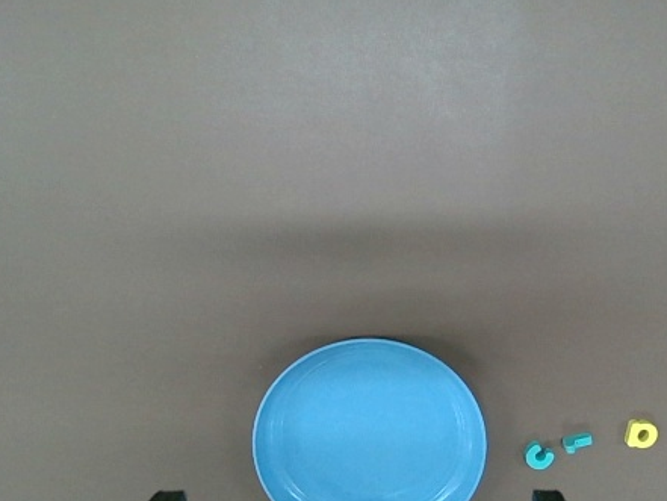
- distance the surface at x=528, y=371 and the blue plate at pixel x=368, y=442
- About 153 mm
- How far does the camera sit from the blue plate at pixel x=368, y=442?
- About 507 mm
- How far off is the surface at x=415, y=495 from whoever took this picture?
- About 509 mm
